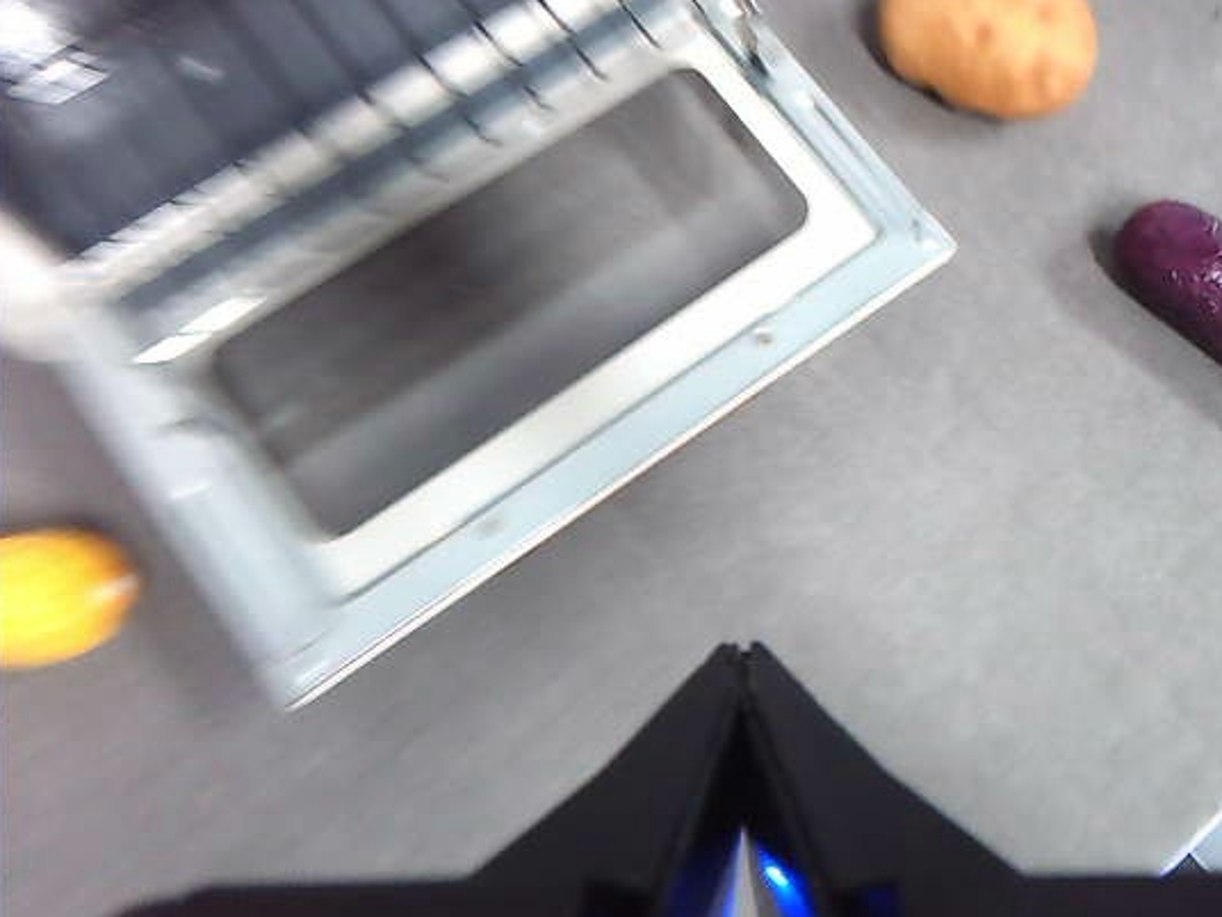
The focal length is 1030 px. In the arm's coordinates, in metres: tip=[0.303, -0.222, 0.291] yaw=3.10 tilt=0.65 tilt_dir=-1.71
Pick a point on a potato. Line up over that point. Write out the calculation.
Potato: at (988, 23)
Where the gripper would land: (691, 759)
Offset right in the picture ≈ 0.115 m
Offset up in the picture ≈ 0.284 m
Picture right, in the arm's axes = (cos(yaw), sin(yaw)) = (cos(3.10), sin(3.10)) = (-0.999, 0.042)
Picture up, in the arm's axes = (-sin(yaw), cos(yaw)) = (-0.042, -0.999)
Move = offset right × picture right + offset up × picture up = 0.115 × (-0.999, 0.042) + 0.284 × (-0.042, -0.999) = (-0.127, -0.279) m
Target = tip + move = (0.303, -0.222) + (-0.127, -0.279) = (0.176, -0.501) m
Distance to move = √((-0.127)² + (-0.279)²) = 0.307 m
Lined up to begin with (within 0.02 m)? 0.307 ≥ 0.02, so no
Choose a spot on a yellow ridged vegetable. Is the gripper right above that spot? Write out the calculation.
Yellow ridged vegetable: at (67, 587)
Where the gripper would land: (691, 759)
Offset right in the picture ≈ -0.217 m
Offset up in the picture ≈ 0.057 m
Picture right, in the arm's axes = (cos(yaw), sin(yaw)) = (cos(3.10), sin(3.10)) = (-0.999, 0.042)
Picture up, in the arm's axes = (-sin(yaw), cos(yaw)) = (-0.042, -0.999)
Move = offset right × picture right + offset up × picture up = -0.217 × (-0.999, 0.042) + 0.057 × (-0.042, -0.999) = (0.214, -0.066) m
Target = tip + move = (0.303, -0.222) + (0.214, -0.066) = (0.517, -0.288) m
Distance to move = √(0.214² + (-0.066)²) = 0.224 m
Lined up (within 0.02 m)? 0.224 ≥ 0.02, so no
